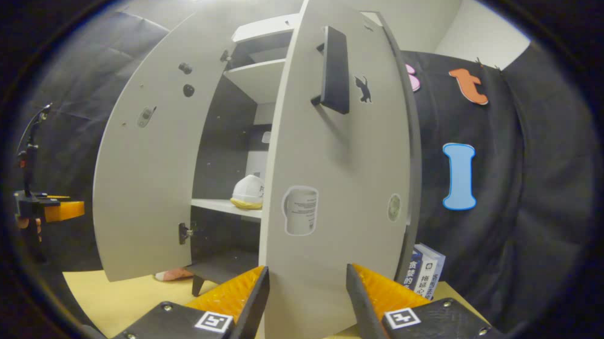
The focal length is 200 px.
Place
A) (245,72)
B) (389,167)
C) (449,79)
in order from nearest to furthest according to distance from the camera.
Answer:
(389,167)
(245,72)
(449,79)

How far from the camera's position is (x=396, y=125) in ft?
0.911

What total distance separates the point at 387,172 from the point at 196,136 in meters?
0.440

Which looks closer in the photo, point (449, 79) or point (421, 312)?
point (421, 312)

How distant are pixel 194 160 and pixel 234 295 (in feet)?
1.416

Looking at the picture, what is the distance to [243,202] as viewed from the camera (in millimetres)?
360

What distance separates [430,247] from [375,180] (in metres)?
0.639

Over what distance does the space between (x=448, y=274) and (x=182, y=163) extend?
3.419 ft

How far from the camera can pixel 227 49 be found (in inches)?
19.01

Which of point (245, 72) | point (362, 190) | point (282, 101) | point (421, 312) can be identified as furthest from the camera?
point (245, 72)

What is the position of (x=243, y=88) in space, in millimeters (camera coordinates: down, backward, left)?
(-333, -616, 208)

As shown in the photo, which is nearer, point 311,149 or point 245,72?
point 311,149

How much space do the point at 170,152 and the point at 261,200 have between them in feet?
0.797

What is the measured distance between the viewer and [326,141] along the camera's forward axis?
173mm

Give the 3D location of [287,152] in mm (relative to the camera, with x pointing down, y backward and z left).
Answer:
(-15, -146, 11)

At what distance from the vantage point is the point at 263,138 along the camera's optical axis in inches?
27.97

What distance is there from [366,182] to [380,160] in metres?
0.047

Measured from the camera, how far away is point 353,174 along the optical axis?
195 millimetres

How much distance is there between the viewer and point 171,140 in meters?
0.359

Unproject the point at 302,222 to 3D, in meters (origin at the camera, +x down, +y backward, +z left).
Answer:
(0.048, -0.150, -0.001)

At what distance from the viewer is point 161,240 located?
31.1cm

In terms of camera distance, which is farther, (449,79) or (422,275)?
(449,79)

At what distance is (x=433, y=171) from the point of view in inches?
25.21
